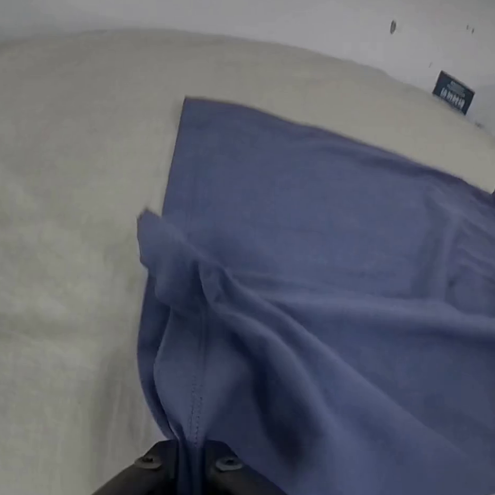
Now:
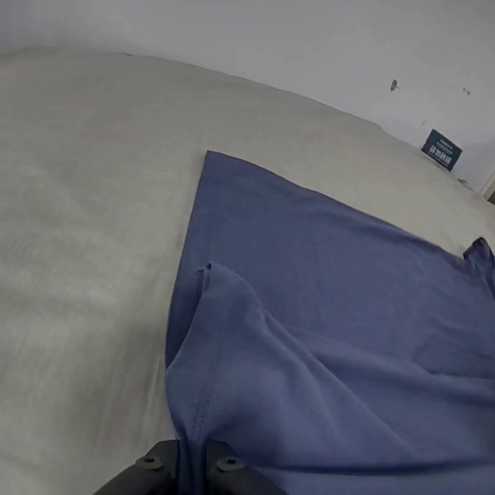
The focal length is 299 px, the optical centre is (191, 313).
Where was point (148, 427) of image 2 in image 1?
[113, 468]
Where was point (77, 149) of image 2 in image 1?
[35, 134]
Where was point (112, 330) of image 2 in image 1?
[65, 345]
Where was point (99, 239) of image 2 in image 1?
[52, 232]
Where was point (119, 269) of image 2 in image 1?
[74, 265]
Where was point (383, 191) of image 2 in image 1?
[399, 135]
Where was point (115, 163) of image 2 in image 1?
[76, 140]
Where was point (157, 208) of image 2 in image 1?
[122, 183]
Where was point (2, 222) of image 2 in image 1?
out of view
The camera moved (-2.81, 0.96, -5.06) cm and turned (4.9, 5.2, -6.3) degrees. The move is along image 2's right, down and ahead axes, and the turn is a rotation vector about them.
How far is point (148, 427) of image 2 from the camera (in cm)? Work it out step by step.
Same point in image 1: (113, 468)
Lens distortion: too large to triangulate
Estimated depth ≈ 15.8 cm
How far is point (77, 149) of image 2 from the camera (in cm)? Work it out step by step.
Same point in image 1: (35, 134)
Lens distortion: too large to triangulate
Estimated depth ≈ 28.6 cm
